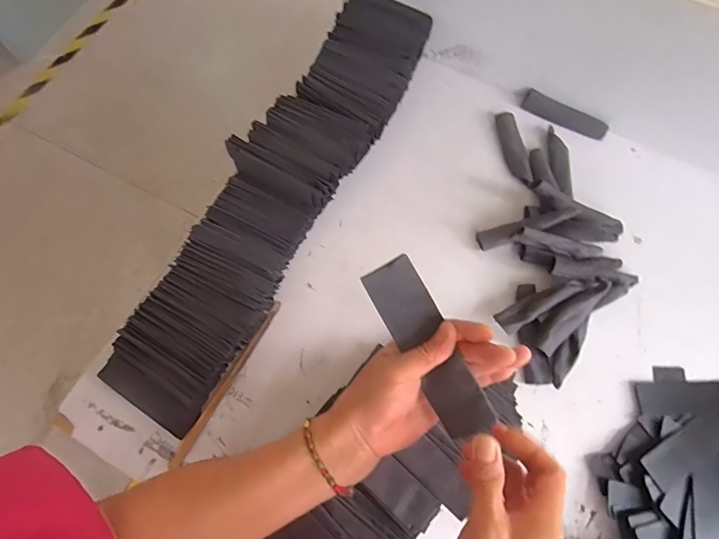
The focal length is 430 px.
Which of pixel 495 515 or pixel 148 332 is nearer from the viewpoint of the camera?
pixel 495 515

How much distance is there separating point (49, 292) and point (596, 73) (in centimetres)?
172.9

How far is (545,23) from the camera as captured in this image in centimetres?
84.0

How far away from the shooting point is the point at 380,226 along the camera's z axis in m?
0.72

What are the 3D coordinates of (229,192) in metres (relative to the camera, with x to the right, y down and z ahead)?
(-0.212, -0.126, 0.696)

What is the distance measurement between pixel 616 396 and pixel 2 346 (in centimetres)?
183.3

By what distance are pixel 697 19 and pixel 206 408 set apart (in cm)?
107.6

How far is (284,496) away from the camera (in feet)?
1.10

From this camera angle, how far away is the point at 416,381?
338mm

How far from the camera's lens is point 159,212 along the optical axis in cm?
147.7

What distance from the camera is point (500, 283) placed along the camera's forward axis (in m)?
0.68

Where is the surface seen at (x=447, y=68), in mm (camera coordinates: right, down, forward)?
(169, -386, 817)

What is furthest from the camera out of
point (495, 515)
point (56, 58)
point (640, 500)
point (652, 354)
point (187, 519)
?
point (56, 58)

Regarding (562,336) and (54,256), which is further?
(54,256)

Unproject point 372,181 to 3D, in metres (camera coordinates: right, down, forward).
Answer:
(0.023, -0.157, 0.760)

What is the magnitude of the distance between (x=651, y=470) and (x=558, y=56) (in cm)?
76.8

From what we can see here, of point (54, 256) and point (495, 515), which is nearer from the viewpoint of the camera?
point (495, 515)

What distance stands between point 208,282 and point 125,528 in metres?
0.37

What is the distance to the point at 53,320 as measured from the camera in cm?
146.2

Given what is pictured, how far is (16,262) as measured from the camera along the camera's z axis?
1496 mm

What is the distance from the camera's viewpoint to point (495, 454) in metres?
0.30

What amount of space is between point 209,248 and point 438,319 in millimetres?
449

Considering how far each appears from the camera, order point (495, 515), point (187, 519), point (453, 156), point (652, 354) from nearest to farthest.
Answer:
point (495, 515)
point (187, 519)
point (652, 354)
point (453, 156)
